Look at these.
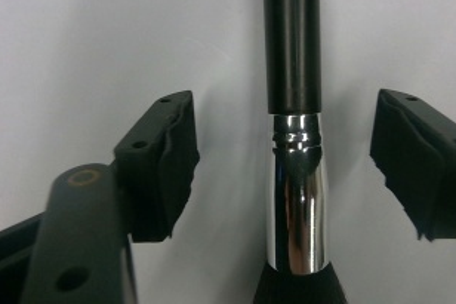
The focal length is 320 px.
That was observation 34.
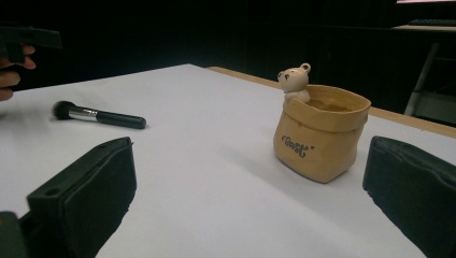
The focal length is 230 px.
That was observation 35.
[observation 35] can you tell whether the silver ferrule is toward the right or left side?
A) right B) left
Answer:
B
